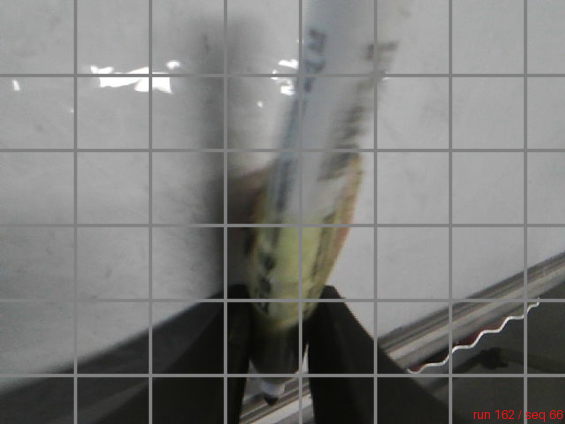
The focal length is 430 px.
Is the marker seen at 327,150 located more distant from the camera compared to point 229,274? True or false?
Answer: false
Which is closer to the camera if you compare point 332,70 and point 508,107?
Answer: point 332,70
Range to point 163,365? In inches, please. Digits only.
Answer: 4.1
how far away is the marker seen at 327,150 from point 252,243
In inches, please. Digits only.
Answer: 1.2
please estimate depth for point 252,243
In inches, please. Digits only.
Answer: 3.7
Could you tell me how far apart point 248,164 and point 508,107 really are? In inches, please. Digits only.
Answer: 4.0
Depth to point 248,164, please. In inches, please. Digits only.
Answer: 3.8
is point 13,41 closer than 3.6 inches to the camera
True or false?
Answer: true
